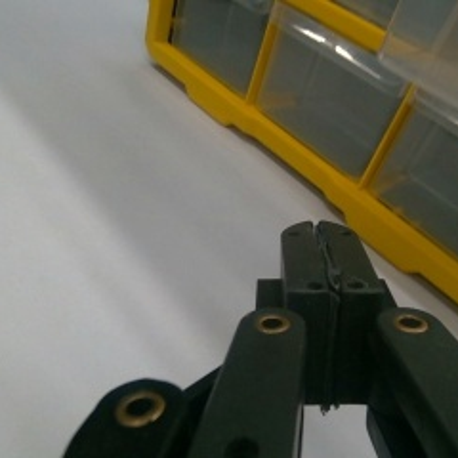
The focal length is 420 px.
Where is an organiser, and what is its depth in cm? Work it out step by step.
Location: (333, 94)
Endpoints: (294, 133), (347, 43)
Span in pixels = sqrt((347 - 294)**2 + (133 - 43)**2) = 104 px
True span ~ 7.6 cm
Depth = focal length * true span / span in pixels = 420 * 7.6 / 104 = 30.7 cm
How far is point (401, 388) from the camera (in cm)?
6.2
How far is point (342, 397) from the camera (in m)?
0.08
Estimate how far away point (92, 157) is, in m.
0.26
